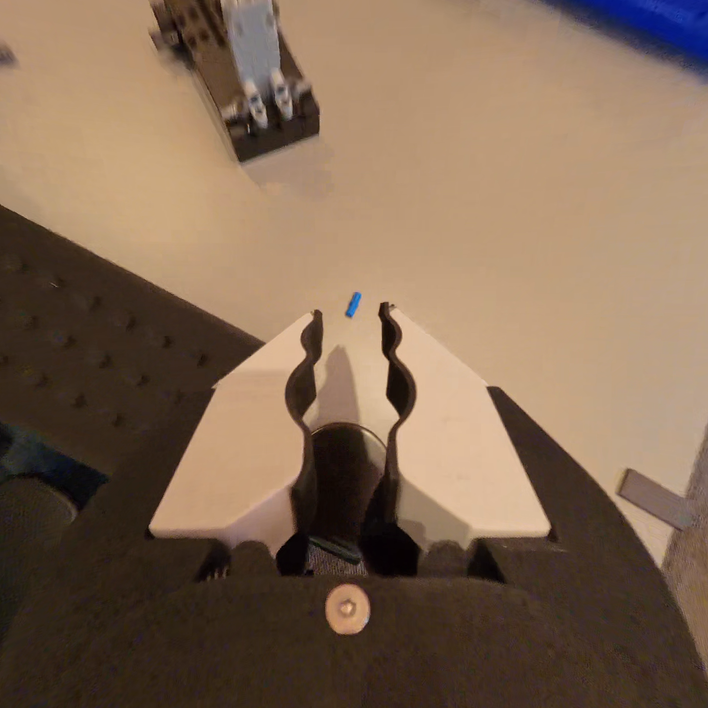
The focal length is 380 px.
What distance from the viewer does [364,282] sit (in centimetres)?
23.8

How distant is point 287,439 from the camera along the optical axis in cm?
8.0

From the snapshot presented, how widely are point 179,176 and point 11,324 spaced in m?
0.12

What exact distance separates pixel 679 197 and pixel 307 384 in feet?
1.04

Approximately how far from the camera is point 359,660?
0.148ft

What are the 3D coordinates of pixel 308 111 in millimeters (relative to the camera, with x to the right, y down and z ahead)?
(-28, -145, 223)

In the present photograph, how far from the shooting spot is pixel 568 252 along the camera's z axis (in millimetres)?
254

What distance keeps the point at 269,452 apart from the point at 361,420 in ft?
0.50

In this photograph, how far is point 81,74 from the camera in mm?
237

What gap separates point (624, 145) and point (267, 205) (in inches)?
10.11

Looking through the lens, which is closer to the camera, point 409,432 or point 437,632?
point 437,632

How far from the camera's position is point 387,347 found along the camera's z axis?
129mm

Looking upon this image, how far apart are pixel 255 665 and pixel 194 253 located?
0.23 metres

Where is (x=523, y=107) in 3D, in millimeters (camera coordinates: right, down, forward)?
(120, -174, 266)

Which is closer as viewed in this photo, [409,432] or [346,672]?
[346,672]

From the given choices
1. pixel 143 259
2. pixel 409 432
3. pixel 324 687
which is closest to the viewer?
pixel 324 687

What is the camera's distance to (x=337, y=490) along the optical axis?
0.21 m

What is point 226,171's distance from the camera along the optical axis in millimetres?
239

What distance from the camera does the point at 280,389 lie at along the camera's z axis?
3.65 inches

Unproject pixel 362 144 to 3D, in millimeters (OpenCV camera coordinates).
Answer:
(5, -140, 250)

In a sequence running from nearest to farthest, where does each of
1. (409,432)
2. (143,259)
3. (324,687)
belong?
(324,687) → (409,432) → (143,259)

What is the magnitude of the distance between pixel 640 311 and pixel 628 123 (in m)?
0.14

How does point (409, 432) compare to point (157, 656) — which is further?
point (409, 432)
